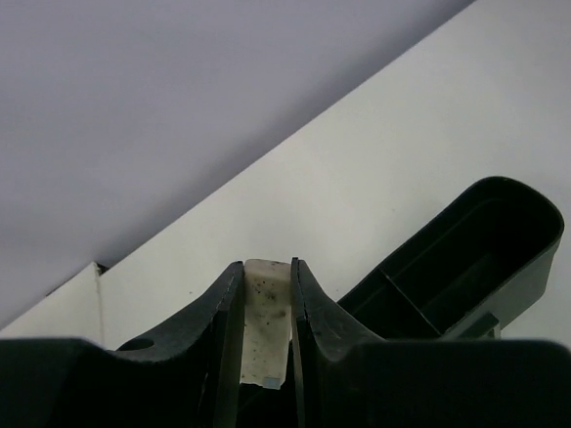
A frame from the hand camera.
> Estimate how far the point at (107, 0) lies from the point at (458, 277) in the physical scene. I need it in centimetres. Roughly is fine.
~35 cm
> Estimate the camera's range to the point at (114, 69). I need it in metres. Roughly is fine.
~0.35 m
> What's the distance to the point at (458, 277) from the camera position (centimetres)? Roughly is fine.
~28 cm
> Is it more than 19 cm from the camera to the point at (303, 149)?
Yes
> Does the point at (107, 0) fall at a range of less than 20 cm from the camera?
No
